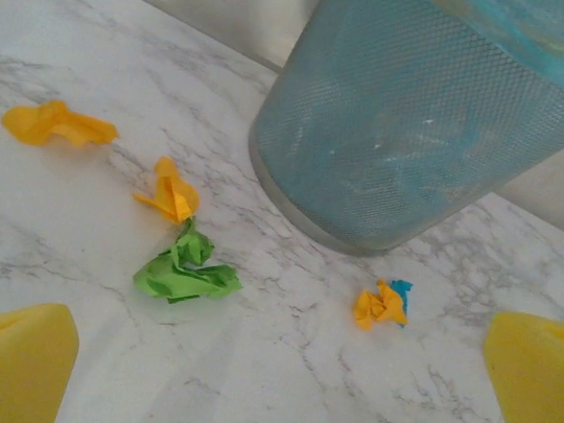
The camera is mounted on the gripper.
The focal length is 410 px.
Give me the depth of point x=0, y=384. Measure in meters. about 0.073 m
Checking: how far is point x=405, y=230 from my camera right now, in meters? about 0.382 m
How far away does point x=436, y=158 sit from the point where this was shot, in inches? about 11.5 in
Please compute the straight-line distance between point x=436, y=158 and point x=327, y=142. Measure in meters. about 0.083 m
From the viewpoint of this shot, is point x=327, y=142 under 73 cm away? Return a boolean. true
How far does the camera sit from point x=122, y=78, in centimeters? about 38.0 cm
